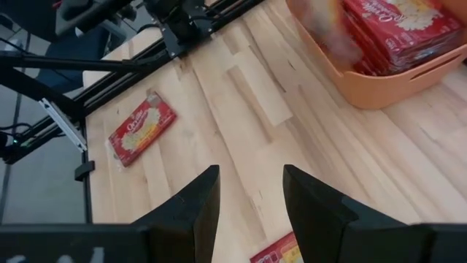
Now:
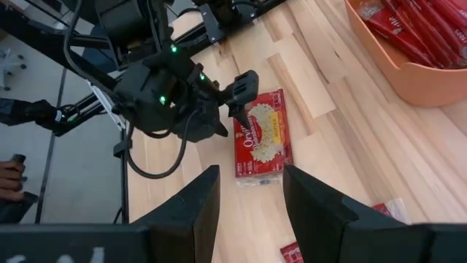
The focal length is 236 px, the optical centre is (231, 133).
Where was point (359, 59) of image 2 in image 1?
[310, 68]
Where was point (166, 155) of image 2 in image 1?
[131, 178]
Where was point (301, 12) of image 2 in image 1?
[256, 26]
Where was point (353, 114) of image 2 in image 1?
[309, 120]
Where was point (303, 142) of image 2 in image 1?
[265, 151]
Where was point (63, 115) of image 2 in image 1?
[15, 141]
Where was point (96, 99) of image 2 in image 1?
[53, 121]
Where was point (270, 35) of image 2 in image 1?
[228, 48]
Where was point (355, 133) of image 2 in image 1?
[312, 138]
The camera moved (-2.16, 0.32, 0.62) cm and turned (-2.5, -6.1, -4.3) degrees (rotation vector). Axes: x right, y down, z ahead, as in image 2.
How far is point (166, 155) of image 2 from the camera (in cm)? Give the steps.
Match in image 1: (131, 178)
Lens distortion: small
Without the rotation = (131, 178) rotated by (2.5, 6.1, 4.3) degrees = (157, 160)
Parallax in x = 157 − 166 = -9 px, too small to triangulate
Depth ≈ 52.9 cm
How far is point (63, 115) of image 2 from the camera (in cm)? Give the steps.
Match in image 1: (15, 141)
Lens distortion: small
Without the rotation = (15, 141) rotated by (2.5, 6.1, 4.3) degrees = (57, 116)
Parallax in x = 57 − 63 = -6 px, too small to triangulate
Depth ≈ 72.3 cm
